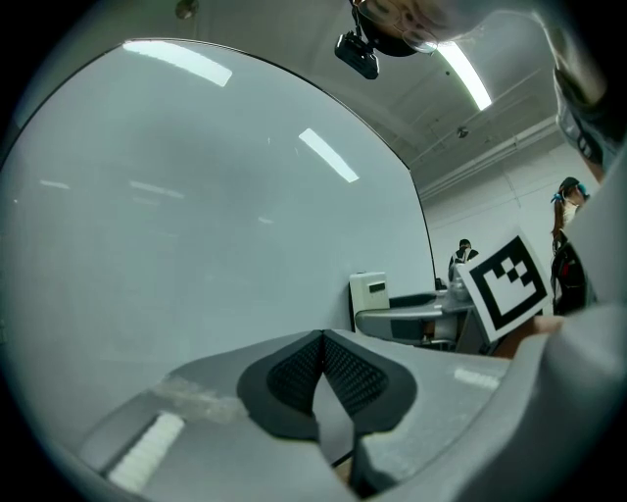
**Question:** what is the distance from camera to the spot at (x=419, y=174) minus the distance to the spot at (x=394, y=170)
Round it.
**Answer:** 213 cm

**Question:** Is it the case that the spot at (x=434, y=175) is closer to the camera than the spot at (x=285, y=363)?
**Answer:** no

**Question:** From the camera's viewpoint, is the spot at (x=245, y=134) closer in than the spot at (x=349, y=349)?
**Answer:** no

**Question:** camera to the spot at (x=445, y=224) distance pls
Round it.
**Answer:** 264 cm

